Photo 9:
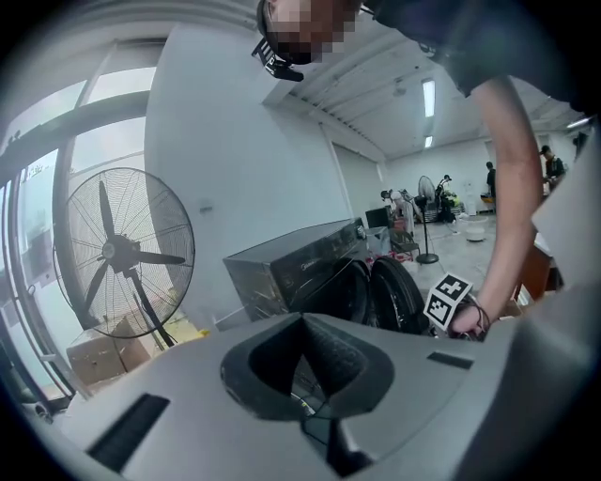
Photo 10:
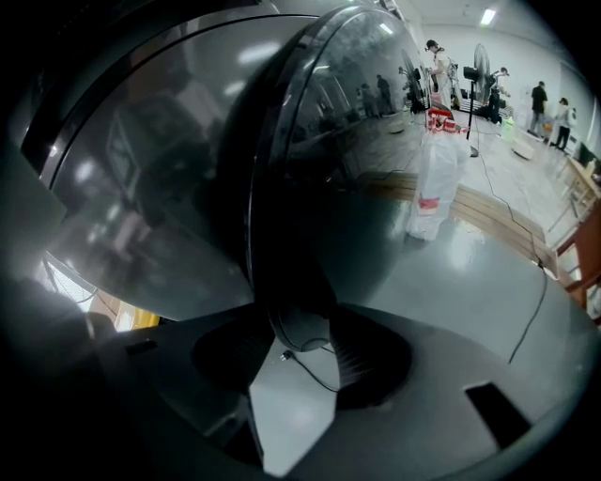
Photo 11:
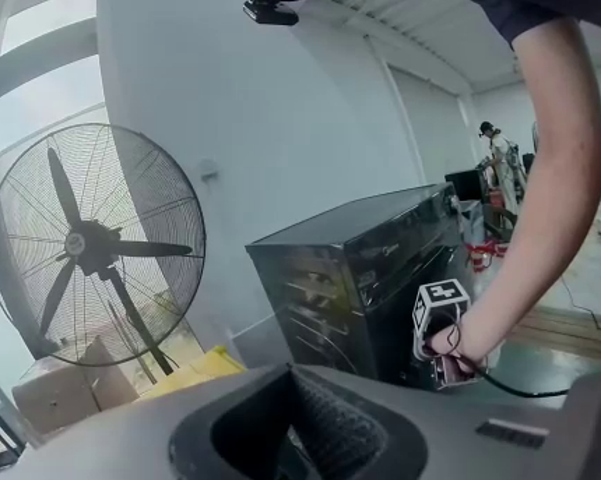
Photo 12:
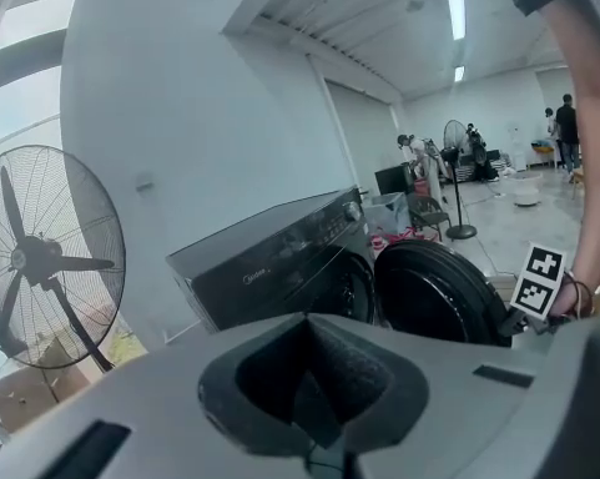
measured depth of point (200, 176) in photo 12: 1.05 metres
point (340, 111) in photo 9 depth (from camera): 2.41 metres
